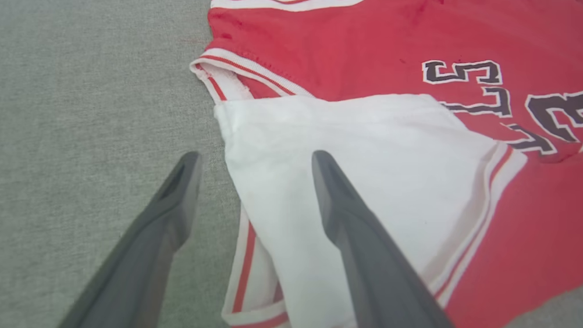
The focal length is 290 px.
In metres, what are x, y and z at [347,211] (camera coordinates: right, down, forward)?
(0.015, 0.013, 0.080)

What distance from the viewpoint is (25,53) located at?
0.569 feet

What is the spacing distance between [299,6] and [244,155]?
0.15m

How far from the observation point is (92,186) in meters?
0.14

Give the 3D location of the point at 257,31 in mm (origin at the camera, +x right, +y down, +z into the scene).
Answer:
(-25, -100, 207)

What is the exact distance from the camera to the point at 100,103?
16.1cm

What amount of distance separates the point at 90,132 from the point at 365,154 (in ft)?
0.51

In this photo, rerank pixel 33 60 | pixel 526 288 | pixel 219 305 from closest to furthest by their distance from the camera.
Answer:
1. pixel 219 305
2. pixel 526 288
3. pixel 33 60

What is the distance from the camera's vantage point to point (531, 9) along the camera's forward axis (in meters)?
0.28

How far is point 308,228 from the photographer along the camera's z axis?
13.4 cm

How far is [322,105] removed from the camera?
0.17 metres

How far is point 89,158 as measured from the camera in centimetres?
14.4

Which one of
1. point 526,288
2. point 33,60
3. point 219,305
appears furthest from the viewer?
point 33,60

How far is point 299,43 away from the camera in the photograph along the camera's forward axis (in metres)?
0.20

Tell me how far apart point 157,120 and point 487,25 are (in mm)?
288

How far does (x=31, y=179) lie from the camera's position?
134mm

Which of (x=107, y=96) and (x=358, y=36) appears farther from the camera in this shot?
(x=358, y=36)

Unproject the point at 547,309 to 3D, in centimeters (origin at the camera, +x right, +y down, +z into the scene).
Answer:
(12.9, 7.4, 15.2)

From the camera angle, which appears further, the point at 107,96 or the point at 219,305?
the point at 107,96

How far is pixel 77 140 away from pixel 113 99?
0.03m

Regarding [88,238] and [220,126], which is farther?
[220,126]

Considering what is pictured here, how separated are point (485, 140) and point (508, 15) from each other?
199mm

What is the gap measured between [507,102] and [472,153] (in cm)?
8.4
